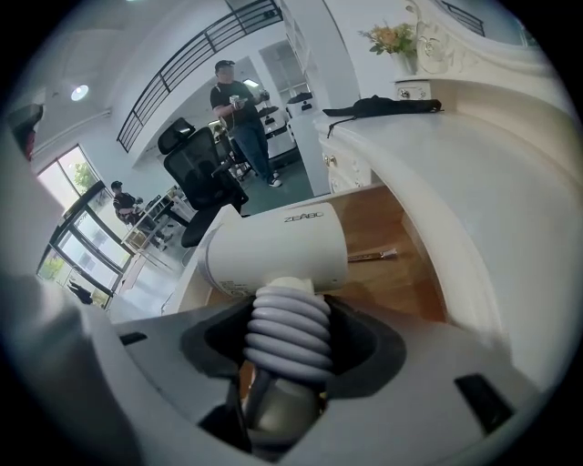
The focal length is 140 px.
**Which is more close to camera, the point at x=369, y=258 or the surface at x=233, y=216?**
point at x=369, y=258

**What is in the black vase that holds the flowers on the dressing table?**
The vase isn't black; it's a white one, holding a bunch of flowers with green leaves.

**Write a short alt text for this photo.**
A fisheye wrist-camera view of a gripper at a white hair dryer in an open wooden drawer, with people and office chairs in the background.

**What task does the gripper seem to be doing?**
Putting a hair dryer into a drawer, or taking it out

